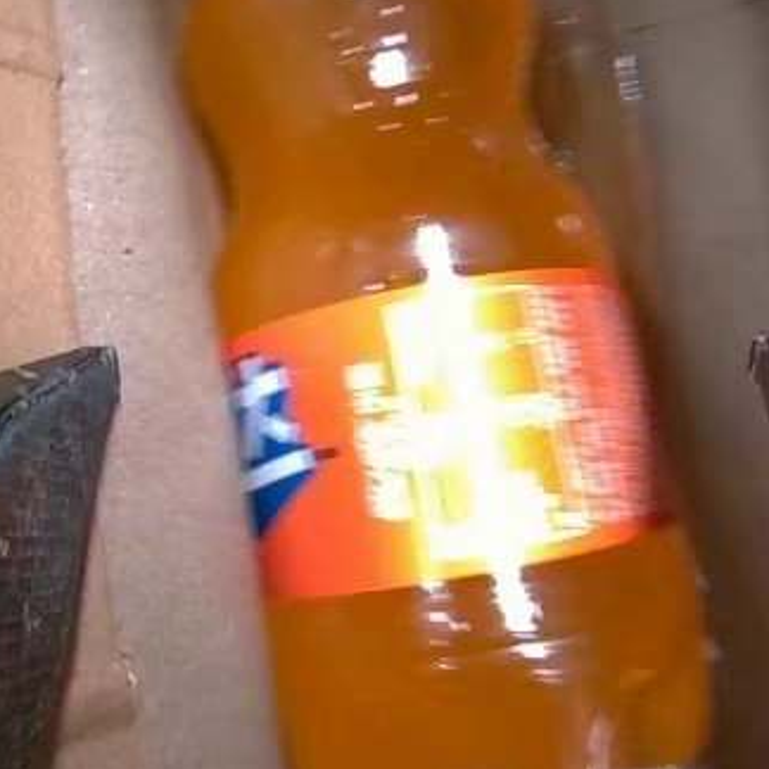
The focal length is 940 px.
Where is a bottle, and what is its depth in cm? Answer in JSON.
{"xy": [478, 573], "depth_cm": 10.7}
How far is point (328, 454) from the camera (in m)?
0.113
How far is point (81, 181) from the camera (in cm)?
11.8
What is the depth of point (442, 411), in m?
0.111
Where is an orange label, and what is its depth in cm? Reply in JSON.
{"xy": [445, 426], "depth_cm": 11.0}
